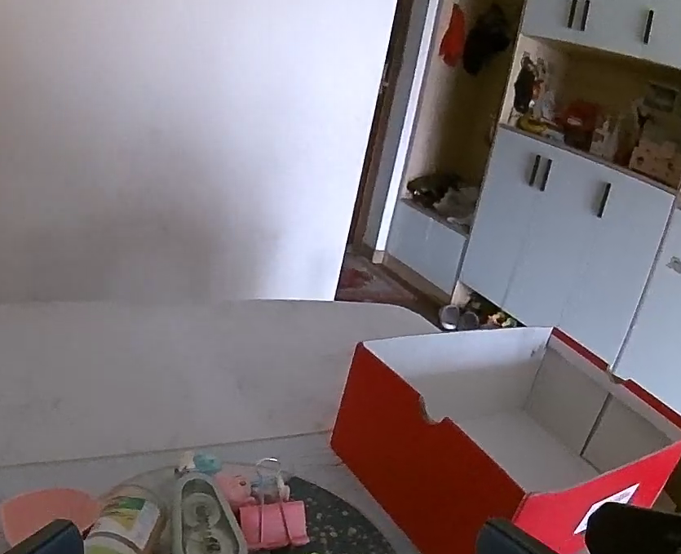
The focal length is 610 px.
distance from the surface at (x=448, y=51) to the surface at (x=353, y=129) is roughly 190.0 cm
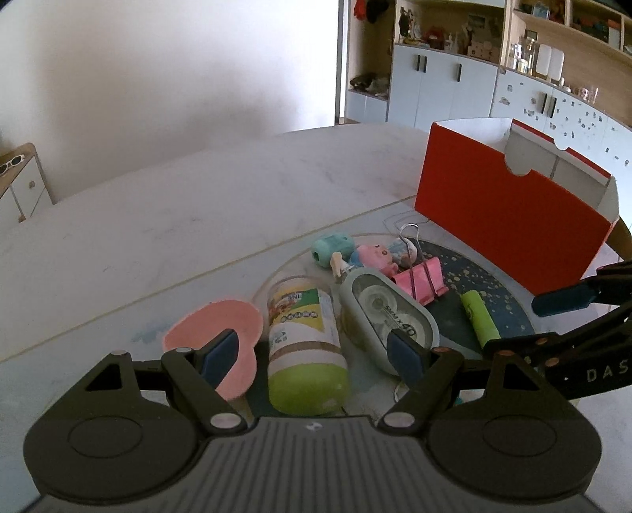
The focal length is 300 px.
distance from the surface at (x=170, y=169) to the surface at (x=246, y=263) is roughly 26.7 cm
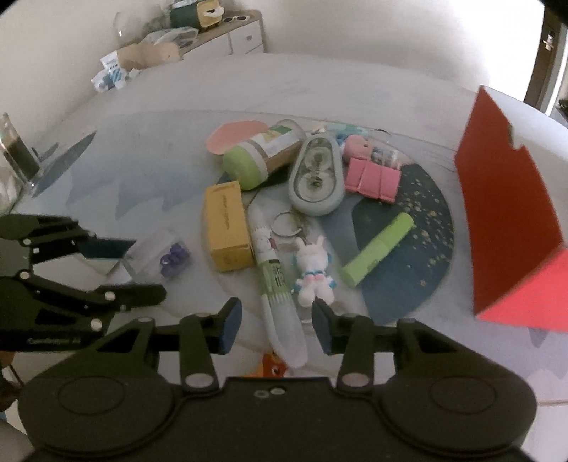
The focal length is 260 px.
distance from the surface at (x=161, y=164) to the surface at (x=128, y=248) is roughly 14.5 cm
